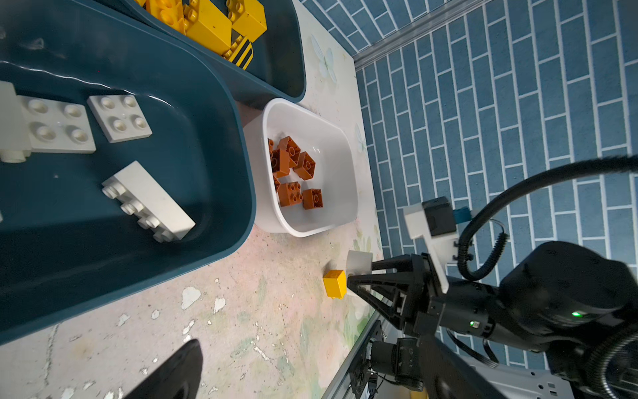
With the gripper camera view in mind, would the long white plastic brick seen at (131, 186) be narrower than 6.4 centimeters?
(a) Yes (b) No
a
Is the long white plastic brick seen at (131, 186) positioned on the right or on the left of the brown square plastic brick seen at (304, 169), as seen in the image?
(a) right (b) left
b
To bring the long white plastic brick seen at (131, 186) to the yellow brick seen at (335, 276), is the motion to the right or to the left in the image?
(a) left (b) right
b
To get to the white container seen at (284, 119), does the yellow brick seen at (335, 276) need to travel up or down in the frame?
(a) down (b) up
b
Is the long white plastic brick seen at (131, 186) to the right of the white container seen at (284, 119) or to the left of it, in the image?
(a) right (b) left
b
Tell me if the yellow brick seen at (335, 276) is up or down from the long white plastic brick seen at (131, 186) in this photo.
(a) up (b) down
b
